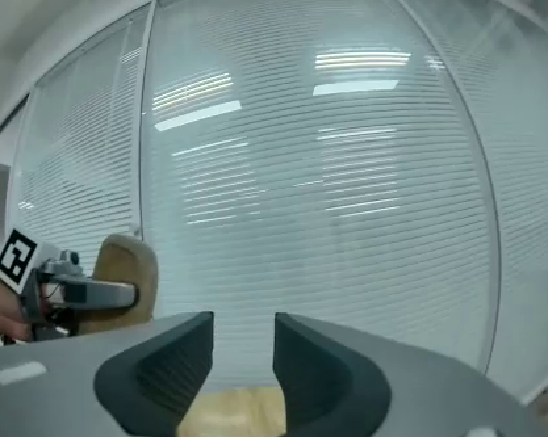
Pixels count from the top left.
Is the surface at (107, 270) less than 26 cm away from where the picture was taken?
Yes
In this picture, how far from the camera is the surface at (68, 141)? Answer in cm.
56.6 cm or so.
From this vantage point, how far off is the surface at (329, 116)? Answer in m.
It's about 0.510 m away.
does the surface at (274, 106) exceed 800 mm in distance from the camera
No
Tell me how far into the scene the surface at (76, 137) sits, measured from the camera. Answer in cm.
56.4 cm from the camera.
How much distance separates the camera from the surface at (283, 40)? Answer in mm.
Its depth is about 541 mm.
